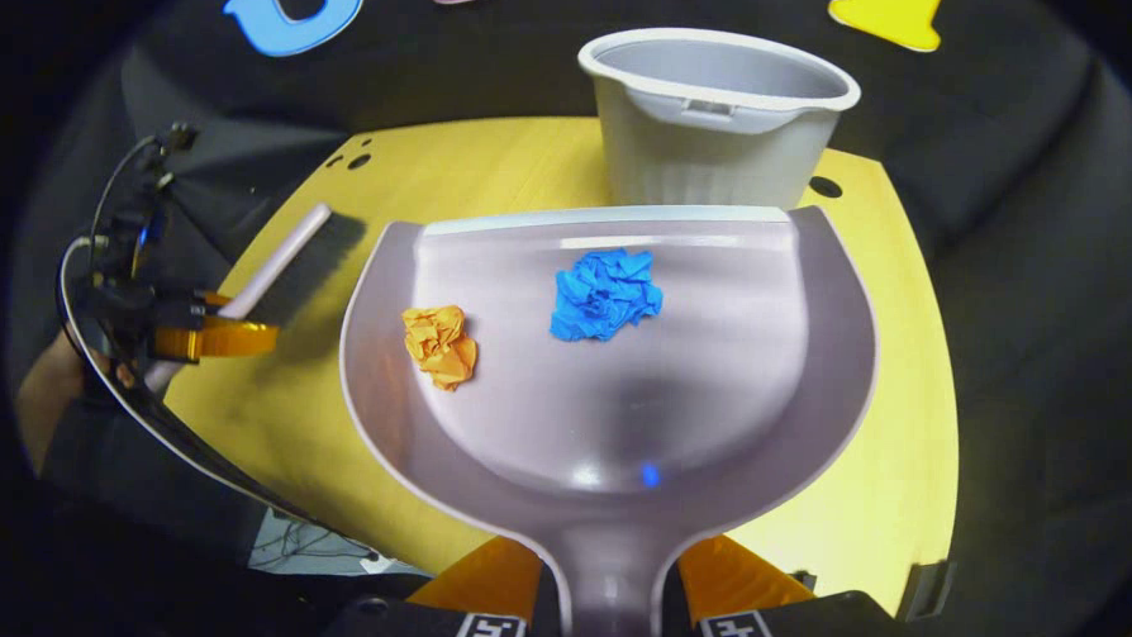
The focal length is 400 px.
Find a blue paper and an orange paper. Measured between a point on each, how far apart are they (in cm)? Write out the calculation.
Blue paper: at (608, 298), depth ≈ 15.7 cm
Orange paper: at (440, 345), depth ≈ 15.7 cm
Offset in the image plane ≈ 7.2 cm
Depth offset = 15.7 − 15.7 = 0.0 cm
Total distance = √(offset in the image plane² + depth offset²) = √(7.2² + 0.0²) = 7.2 cm
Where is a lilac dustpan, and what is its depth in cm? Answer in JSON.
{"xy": [619, 446], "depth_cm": 14.2}
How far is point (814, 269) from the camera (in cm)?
14.9
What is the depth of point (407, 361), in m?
0.156
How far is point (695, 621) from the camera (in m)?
0.065
